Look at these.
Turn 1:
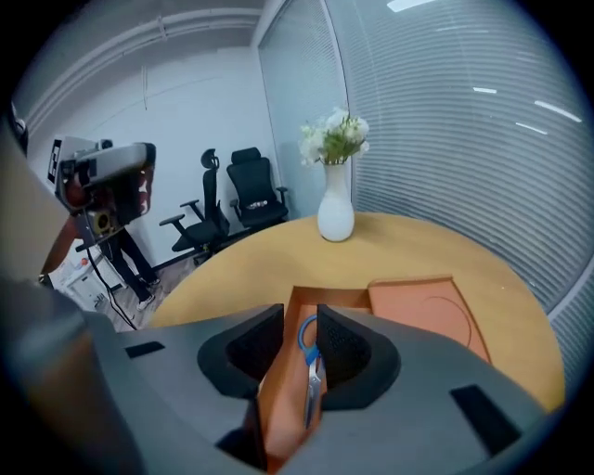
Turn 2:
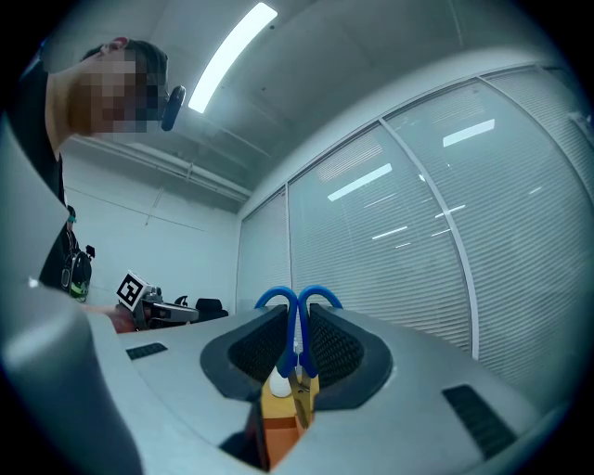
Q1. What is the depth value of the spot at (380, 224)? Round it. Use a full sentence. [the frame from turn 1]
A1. The range from the camera to the spot at (380, 224) is 45 cm.

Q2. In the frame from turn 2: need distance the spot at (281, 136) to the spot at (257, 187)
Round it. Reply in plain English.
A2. Straight-line distance, the spot at (281, 136) to the spot at (257, 187): 96 cm.

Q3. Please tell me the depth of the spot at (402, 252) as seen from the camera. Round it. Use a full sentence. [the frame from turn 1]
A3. The distance between the lens and the spot at (402, 252) is 31 cm.

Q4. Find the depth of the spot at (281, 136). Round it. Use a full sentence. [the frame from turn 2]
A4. The spot at (281, 136) sits 200 cm from the camera.

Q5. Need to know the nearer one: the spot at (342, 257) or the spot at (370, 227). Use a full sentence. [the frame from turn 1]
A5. The nearer to the camera, of the spot at (342, 257) and the spot at (370, 227), is the spot at (342, 257).

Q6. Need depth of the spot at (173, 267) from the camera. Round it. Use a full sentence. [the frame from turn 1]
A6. The z-distance from the camera to the spot at (173, 267) is 149 cm.

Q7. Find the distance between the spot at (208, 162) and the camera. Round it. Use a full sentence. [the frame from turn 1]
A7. The camera sees the spot at (208, 162) at a depth of 100 cm.

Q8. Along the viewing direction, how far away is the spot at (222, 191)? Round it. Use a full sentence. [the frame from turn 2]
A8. From the look of it, the spot at (222, 191) is 194 cm from the camera.

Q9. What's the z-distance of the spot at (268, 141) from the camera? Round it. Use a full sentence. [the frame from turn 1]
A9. From the lens, the spot at (268, 141) is about 144 cm away.

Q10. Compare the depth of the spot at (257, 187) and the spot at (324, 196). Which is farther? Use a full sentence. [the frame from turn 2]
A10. Depth comparison of the spot at (257, 187) and the spot at (324, 196): the farther is the spot at (257, 187).

